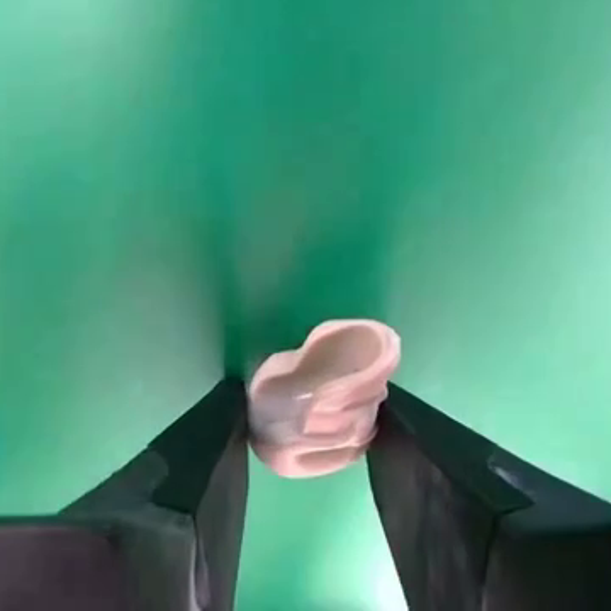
What horizontal-and-vertical displacement aligns the gripper with the cream-white decoration? (Unit: cm) Roughly is fine. Reply in plain English.
Answer: About 0 cm to the right and 1 cm up.
